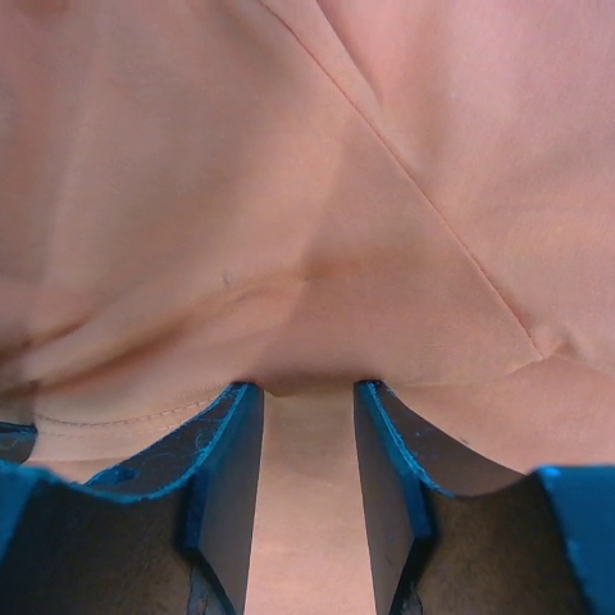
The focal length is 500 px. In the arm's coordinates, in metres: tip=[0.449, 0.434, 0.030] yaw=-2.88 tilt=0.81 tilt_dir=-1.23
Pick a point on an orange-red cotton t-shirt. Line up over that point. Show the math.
Orange-red cotton t-shirt: at (317, 168)
Spot straight below the gripper: (307, 378)
Error right in the picture ≈ 0.004 m
Error up in the picture ≈ 0.060 m
Picture right, in the arm's axes = (cos(yaw), sin(yaw)) = (cos(-2.88), sin(-2.88)) = (-0.966, -0.259)
Picture up, in the arm's axes = (-sin(yaw), cos(yaw)) = (0.259, -0.966)
Move = error right · picture right + error up · picture up = 0.004 · (-0.966, -0.259) + 0.060 · (0.259, -0.966) = (0.012, -0.059) m
New position = tip + move = (0.449, 0.434) + (0.012, -0.059) = (0.461, 0.375) m
Length of the move = √(0.012² + (-0.059)²) = 0.060 m
Lined up before the move (within 0.02 m)? 0.060 ≥ 0.02, so no
